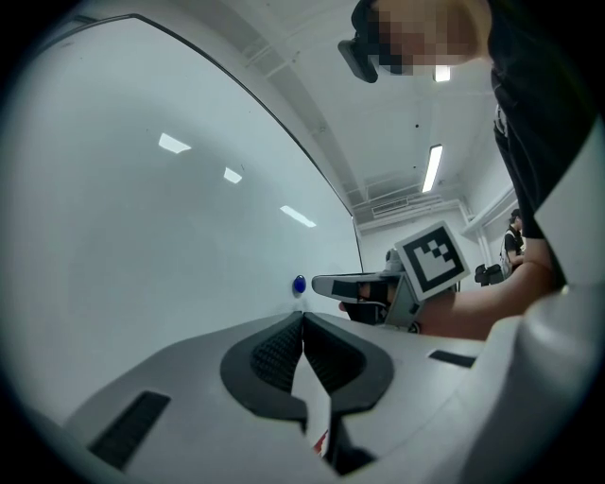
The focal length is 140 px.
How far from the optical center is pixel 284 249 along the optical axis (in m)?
0.23

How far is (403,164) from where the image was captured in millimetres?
2485

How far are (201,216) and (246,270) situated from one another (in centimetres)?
7.9

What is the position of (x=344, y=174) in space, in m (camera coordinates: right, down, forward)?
(0.911, -1.475, 2.879)

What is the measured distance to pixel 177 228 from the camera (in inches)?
4.16

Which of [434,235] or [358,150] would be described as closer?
[434,235]

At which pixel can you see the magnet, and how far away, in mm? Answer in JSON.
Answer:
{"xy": [299, 285], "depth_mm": 228}

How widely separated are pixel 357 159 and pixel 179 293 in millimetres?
3070

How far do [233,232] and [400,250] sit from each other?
18.6cm

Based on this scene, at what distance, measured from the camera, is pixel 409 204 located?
318.9 centimetres

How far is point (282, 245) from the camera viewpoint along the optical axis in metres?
0.23

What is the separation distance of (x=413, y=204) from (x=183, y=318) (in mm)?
4439

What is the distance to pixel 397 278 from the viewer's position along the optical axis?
142mm

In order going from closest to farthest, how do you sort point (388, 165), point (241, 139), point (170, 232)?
point (170, 232) → point (241, 139) → point (388, 165)

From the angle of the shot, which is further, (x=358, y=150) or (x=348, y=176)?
(x=348, y=176)

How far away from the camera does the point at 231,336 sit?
0.07 m

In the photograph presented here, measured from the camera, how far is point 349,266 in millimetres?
568

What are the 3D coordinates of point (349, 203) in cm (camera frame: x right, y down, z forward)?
(121.7, -100.1, 357.0)
